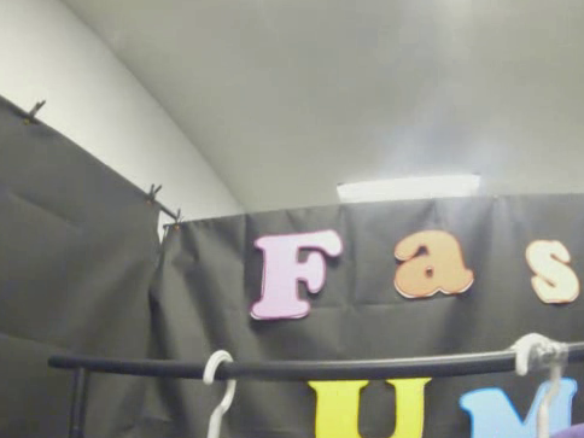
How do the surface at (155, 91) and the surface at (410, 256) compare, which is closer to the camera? The surface at (410, 256) is nearer the lens.
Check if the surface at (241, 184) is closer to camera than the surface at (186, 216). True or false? False.
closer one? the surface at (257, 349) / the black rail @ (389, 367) The black rail @ (389, 367) is closer.
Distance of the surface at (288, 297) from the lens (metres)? I'd say 1.12 m.
